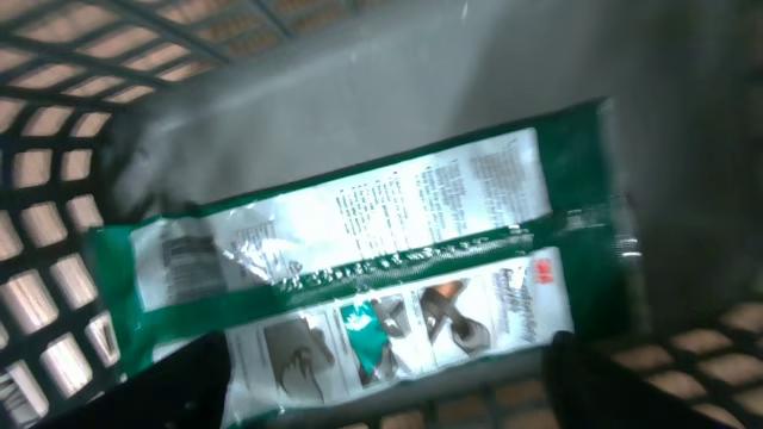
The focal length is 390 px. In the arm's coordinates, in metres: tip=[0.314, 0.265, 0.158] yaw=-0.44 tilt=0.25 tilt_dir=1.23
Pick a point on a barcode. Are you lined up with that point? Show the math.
Barcode: at (192, 260)
Spot straight below the gripper: (388, 227)
Error right in the image ≈ -0.111 m
Error up in the image ≈ -0.019 m
Image right, in the arm's axes = (cos(yaw), sin(yaw)) = (cos(-0.44), sin(-0.44)) = (0.905, -0.426)
Image up, in the arm's axes = (-sin(yaw), cos(yaw)) = (0.426, 0.905)
Move = error right × image right + error up × image up = -0.111 × (0.905, -0.426) + (-0.019) × (0.426, 0.905) = (-0.109, 0.030) m
New position = tip + move = (0.314, 0.265) + (-0.109, 0.030) = (0.205, 0.295) m
Distance to move = √((-0.109)² + 0.030²) = 0.113 m
Lined up (within 0.02 m)? 0.113 ≥ 0.02, so no
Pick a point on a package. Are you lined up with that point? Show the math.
Package: at (401, 267)
Spot straight below the gripper: (388, 227)
Error right in the image ≈ 0.008 m
Error up in the image ≈ -0.024 m
Image right, in the arm's axes = (cos(yaw), sin(yaw)) = (cos(-0.44), sin(-0.44)) = (0.905, -0.426)
Image up, in the arm's axes = (-sin(yaw), cos(yaw)) = (0.426, 0.905)
Move = error right × image right + error up × image up = 0.008 × (0.905, -0.426) + (-0.024) × (0.426, 0.905) = (-0.003, -0.025) m
New position = tip + move = (0.314, 0.265) + (-0.003, -0.025) = (0.311, 0.240) m
Distance to move = √((-0.003)² + (-0.025)²) = 0.025 m
Lined up (within 0.02 m)? 0.025 ≥ 0.02, so no
